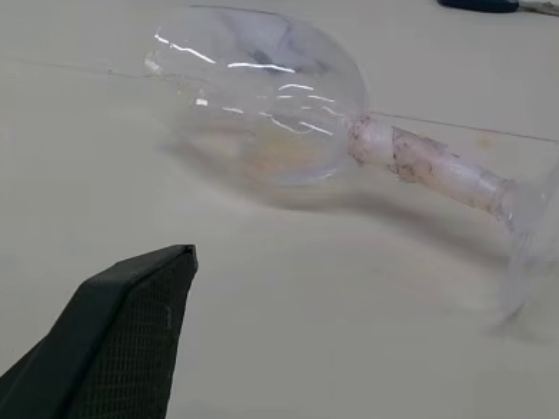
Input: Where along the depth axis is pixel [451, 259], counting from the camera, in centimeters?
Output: 22.4 cm
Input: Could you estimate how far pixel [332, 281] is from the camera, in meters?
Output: 0.210 m
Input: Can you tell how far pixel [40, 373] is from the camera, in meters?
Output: 0.063 m
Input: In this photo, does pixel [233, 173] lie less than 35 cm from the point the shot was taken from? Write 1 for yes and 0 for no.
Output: 1
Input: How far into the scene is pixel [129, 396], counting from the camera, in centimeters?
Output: 7.3 cm
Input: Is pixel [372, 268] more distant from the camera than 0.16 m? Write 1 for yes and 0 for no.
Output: 1
